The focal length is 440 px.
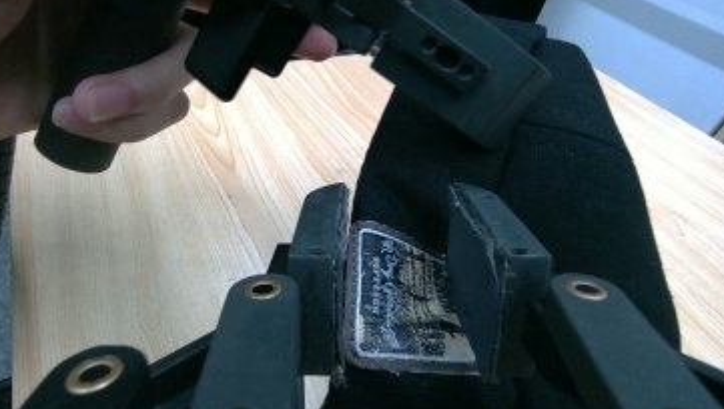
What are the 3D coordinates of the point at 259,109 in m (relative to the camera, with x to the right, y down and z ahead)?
(-0.085, -0.079, 0.359)

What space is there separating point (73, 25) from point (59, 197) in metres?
0.14

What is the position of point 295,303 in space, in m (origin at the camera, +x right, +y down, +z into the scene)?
(-0.010, 0.015, 0.065)

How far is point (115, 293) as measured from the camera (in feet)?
0.72

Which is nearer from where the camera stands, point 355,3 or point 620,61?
point 355,3

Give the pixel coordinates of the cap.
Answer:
(578, 163)

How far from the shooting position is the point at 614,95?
0.49 meters

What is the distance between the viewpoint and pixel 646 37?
4.004 feet

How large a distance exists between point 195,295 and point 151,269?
30mm

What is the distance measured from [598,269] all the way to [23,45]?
0.649 feet

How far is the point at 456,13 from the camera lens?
0.09 metres

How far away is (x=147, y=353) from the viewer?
7.93 inches

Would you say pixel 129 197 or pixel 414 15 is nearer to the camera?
pixel 414 15

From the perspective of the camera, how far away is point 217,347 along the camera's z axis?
0.06m

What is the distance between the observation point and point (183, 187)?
0.28 meters

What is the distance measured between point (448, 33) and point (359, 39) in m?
0.02

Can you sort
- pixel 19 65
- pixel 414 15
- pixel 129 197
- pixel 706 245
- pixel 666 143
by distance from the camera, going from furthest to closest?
pixel 666 143, pixel 706 245, pixel 129 197, pixel 19 65, pixel 414 15

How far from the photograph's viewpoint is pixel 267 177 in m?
0.30
